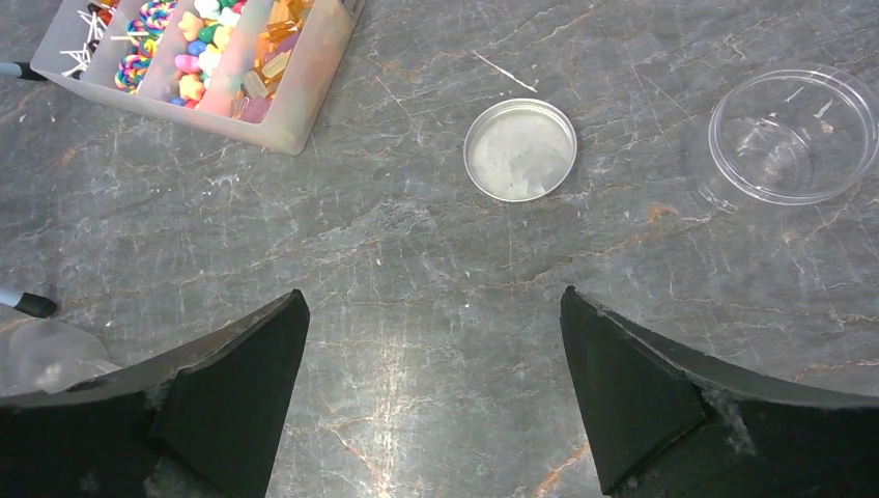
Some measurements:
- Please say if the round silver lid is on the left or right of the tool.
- Right.
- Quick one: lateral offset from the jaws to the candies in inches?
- 8.7 inches to the left.
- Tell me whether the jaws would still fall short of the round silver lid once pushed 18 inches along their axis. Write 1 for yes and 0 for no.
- 0
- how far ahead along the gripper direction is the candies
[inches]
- 12.9 inches.
